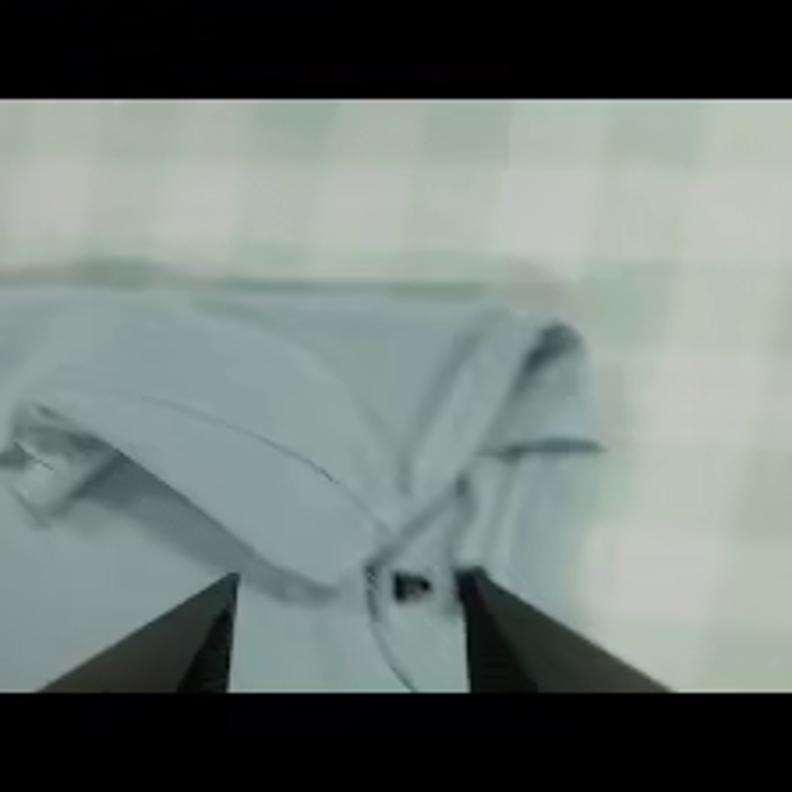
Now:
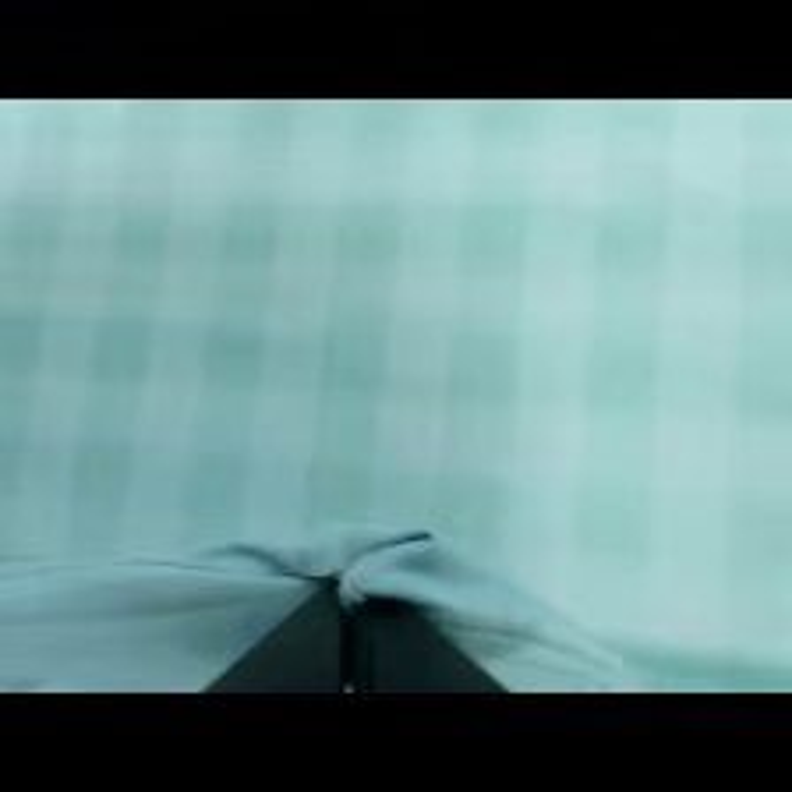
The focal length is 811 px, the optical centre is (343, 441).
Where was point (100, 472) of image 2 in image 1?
out of view
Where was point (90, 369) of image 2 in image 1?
out of view
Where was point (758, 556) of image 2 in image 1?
out of view
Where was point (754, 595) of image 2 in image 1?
out of view
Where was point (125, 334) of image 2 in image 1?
out of view
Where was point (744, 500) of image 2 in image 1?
out of view
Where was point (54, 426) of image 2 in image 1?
out of view
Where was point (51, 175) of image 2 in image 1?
out of view
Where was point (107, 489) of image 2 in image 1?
out of view
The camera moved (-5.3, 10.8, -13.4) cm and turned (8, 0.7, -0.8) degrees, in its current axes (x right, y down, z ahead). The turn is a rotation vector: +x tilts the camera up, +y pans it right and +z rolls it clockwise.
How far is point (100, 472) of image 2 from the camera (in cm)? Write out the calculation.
In image 1: out of view, so can't triangulate
Depth ≈ 51.7 cm
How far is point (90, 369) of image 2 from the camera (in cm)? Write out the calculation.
In image 1: out of view, so can't triangulate
Depth ≈ 53.2 cm
